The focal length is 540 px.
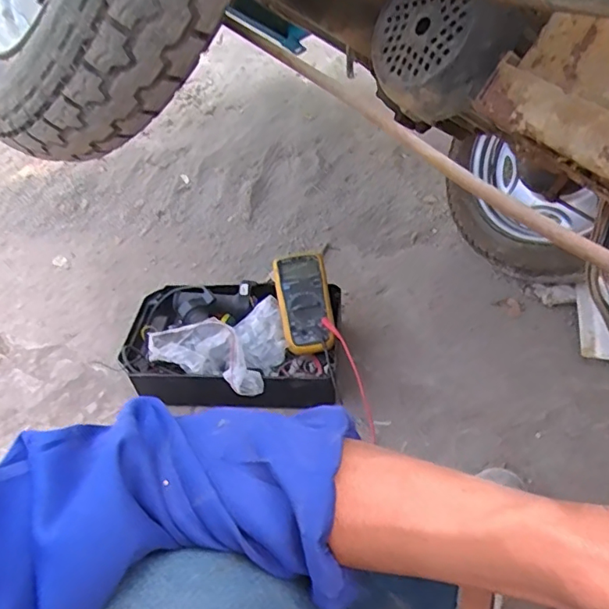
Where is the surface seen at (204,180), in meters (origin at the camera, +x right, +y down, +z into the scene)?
(-0.259, -0.322, 1.413)

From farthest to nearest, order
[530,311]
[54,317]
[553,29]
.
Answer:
1. [54,317]
2. [530,311]
3. [553,29]

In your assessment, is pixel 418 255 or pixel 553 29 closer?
pixel 553 29

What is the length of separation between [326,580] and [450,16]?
46.9cm

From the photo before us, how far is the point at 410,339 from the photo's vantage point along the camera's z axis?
3.169ft

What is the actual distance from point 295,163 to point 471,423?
2.820ft

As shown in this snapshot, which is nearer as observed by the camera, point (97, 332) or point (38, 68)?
point (38, 68)

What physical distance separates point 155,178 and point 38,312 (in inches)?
20.17

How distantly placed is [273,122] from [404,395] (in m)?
0.968

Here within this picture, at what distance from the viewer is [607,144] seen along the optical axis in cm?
28.8

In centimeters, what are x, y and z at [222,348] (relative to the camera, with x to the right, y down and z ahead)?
(-12.6, 6.8, 83.2)

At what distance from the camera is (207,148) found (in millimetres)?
1496

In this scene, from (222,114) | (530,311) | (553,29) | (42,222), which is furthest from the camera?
(222,114)

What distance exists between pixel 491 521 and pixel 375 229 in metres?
1.045

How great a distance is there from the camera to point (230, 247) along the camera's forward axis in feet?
4.005

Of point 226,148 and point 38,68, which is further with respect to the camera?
point 226,148

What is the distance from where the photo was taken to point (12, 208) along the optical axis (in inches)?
53.93

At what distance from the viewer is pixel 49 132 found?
36.7 centimetres

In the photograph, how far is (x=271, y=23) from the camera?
156.9 cm

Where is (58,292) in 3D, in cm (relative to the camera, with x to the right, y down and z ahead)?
(-51.7, -2.5, 114.1)

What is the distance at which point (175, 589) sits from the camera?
233 mm

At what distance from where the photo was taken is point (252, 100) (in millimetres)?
1689

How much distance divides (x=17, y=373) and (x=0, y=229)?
1.646 feet
